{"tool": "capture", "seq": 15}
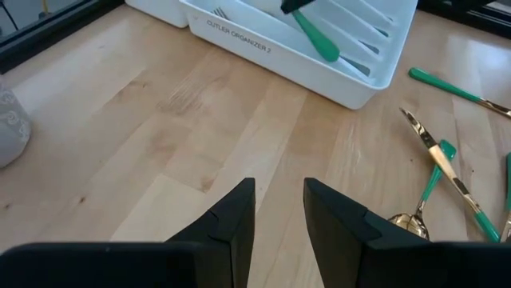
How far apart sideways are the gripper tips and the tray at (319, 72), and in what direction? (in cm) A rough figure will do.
6 cm right
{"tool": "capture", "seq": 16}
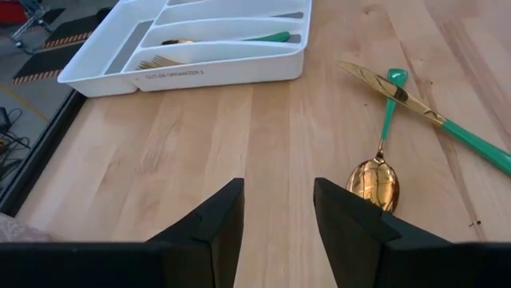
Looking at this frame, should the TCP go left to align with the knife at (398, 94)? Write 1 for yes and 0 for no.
0
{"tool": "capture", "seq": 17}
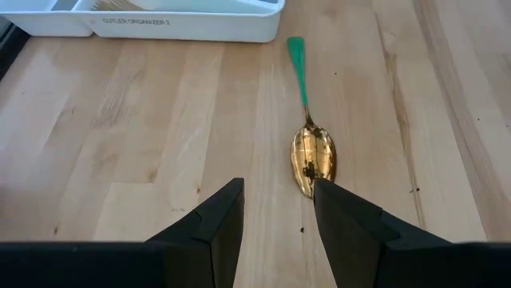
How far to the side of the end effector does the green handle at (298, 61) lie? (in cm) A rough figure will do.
4 cm right
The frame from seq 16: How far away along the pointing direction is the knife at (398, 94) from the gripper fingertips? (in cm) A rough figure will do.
17 cm
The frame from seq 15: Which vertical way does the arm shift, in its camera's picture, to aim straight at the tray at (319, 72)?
up
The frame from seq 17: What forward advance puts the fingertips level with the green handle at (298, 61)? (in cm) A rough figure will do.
22 cm
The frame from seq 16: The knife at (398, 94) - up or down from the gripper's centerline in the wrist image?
up
